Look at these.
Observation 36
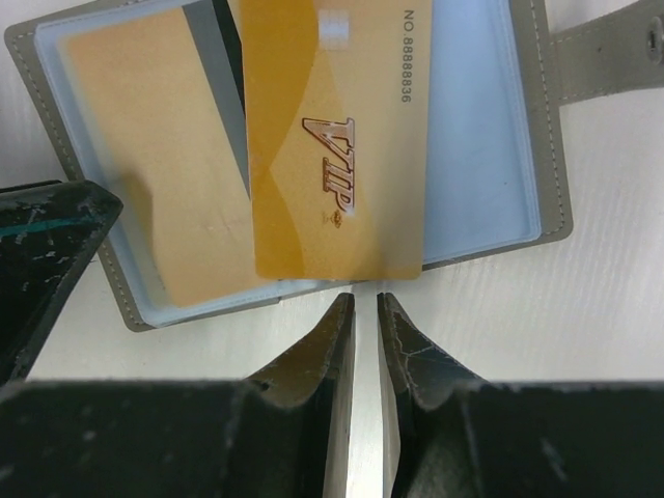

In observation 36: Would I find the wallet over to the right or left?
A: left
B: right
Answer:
B
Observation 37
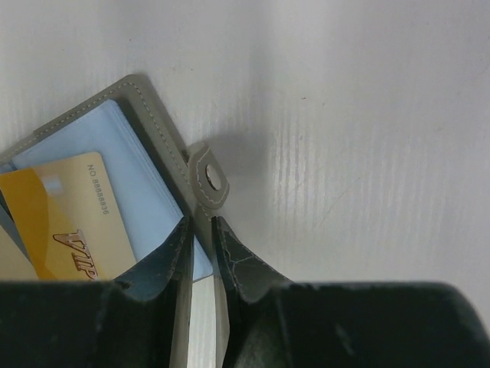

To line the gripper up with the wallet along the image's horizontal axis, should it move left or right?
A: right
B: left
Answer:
B
